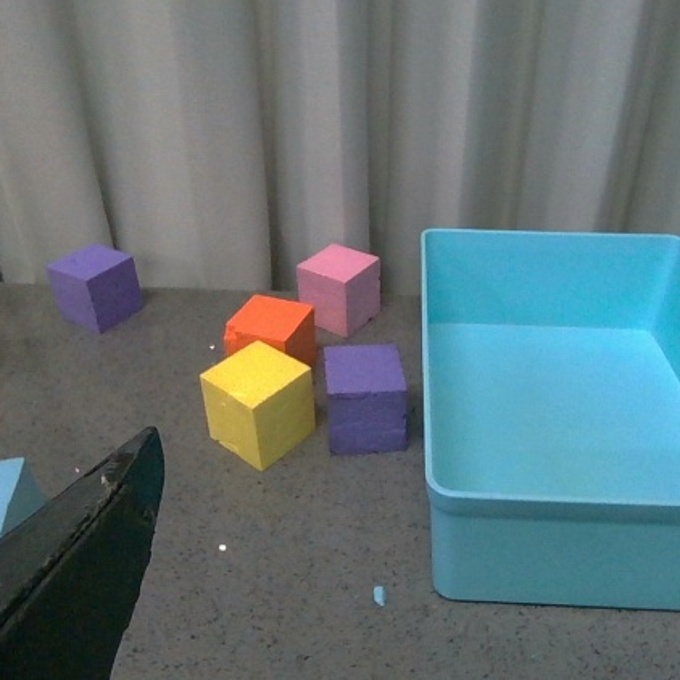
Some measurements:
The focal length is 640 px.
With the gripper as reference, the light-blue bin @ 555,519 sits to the right.
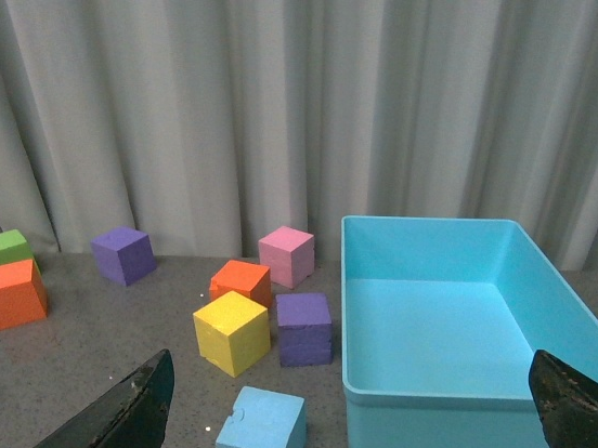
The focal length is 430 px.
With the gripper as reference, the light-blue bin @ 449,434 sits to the right.
